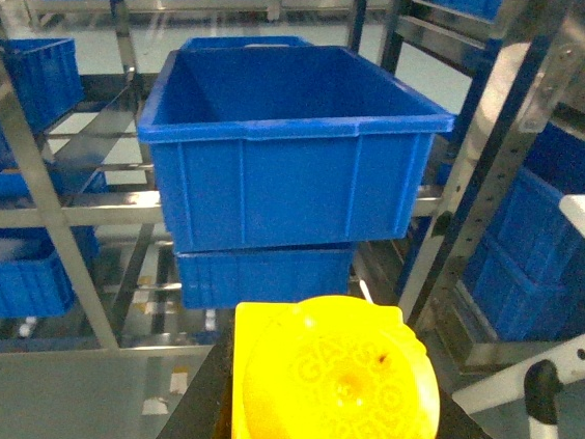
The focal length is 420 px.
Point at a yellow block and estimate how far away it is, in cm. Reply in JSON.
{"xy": [335, 395], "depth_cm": 6.3}
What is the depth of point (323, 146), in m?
0.47
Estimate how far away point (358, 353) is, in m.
0.07
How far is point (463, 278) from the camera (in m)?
1.04
